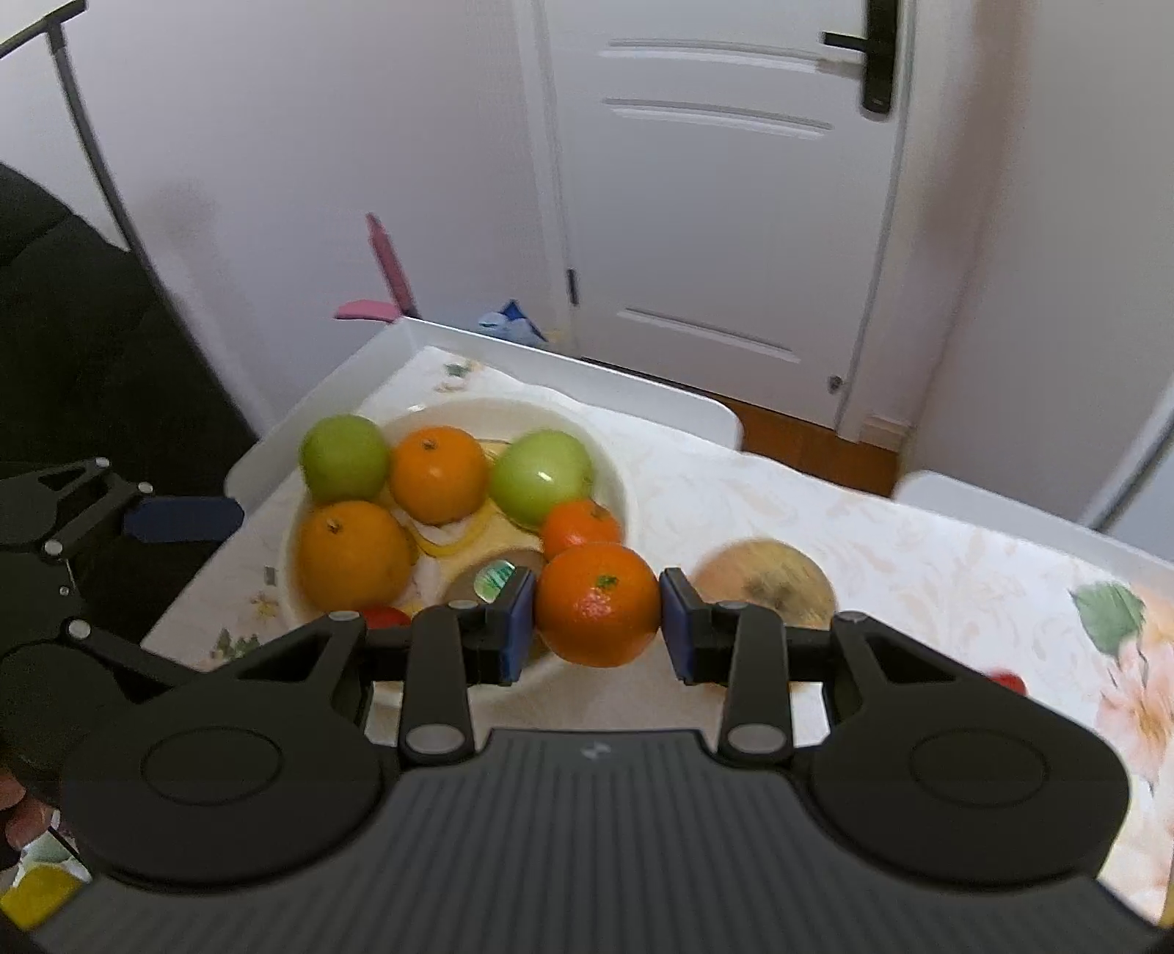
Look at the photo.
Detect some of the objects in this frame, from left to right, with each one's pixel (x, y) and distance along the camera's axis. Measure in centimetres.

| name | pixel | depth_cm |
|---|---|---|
| green apple | [343, 457] | 27.1 |
| orange fruit | [353, 555] | 24.4 |
| pink plastic handle | [395, 275] | 53.3 |
| orange fruit | [440, 475] | 28.7 |
| brown kiwi | [465, 586] | 24.0 |
| white plate | [486, 418] | 34.6 |
| green apple | [541, 470] | 27.3 |
| orange fruit | [572, 523] | 24.8 |
| orange fruit | [597, 604] | 12.5 |
| white door | [727, 180] | 103.2 |
| round wooden coaster | [773, 574] | 21.2 |

